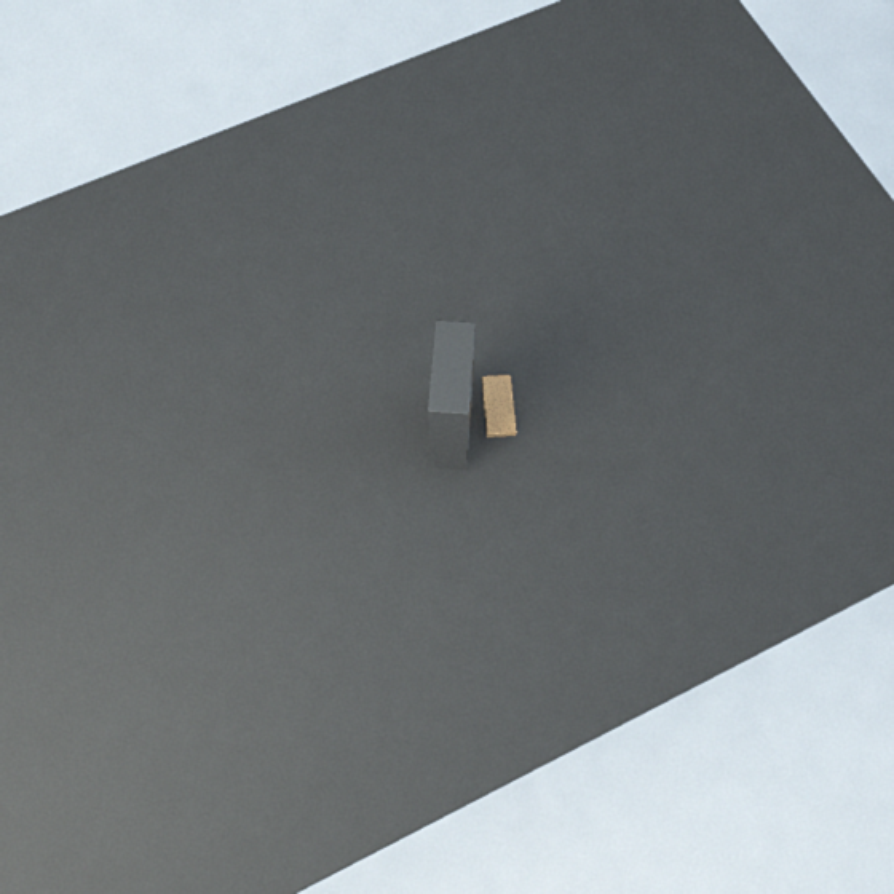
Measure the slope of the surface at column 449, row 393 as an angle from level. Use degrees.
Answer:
0 deg.
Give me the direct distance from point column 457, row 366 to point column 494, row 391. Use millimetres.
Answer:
151 millimeters.
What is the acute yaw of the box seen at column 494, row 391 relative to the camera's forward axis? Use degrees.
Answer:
2 deg.
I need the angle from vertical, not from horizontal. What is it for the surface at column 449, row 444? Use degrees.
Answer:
0 deg.
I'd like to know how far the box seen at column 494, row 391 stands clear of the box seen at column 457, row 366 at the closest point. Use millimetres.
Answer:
10 millimeters.
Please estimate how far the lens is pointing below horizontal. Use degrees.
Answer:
72 deg.
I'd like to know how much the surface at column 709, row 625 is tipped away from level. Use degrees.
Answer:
0 deg.
